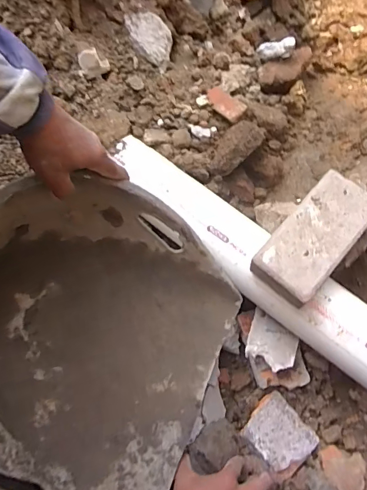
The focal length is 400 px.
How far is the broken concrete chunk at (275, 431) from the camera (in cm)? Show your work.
Edge pixels: (254, 409), (302, 463)
Physical size ≈ 12.8 cm
Size in the image = √((302 - 254)² + (463 - 409)²) = 72 px
Distance = focal length · physical size / size in the image = 400 · 12.8 / 72 = 71.1 cm
